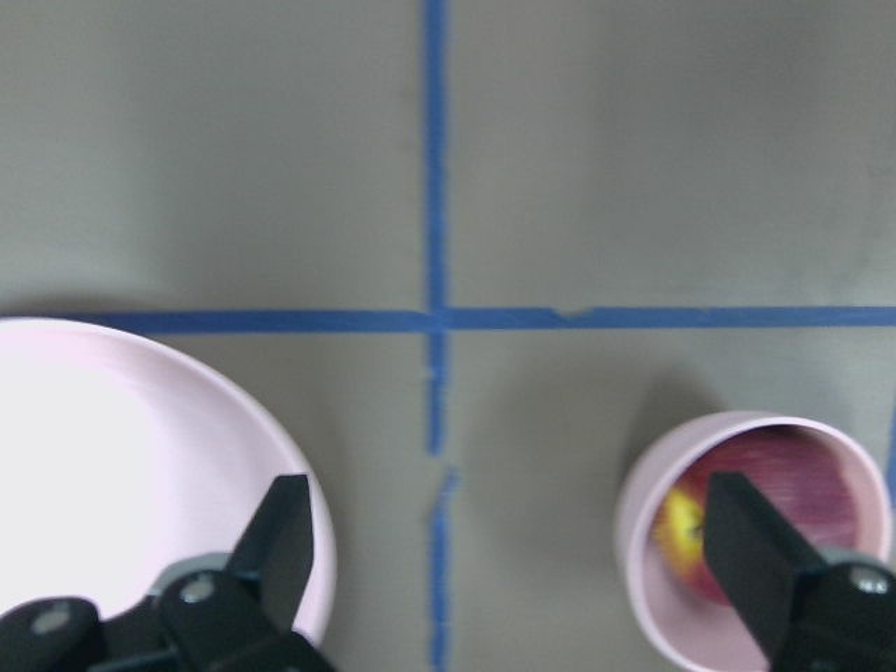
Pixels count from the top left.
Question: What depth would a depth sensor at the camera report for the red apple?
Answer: 0.276 m.

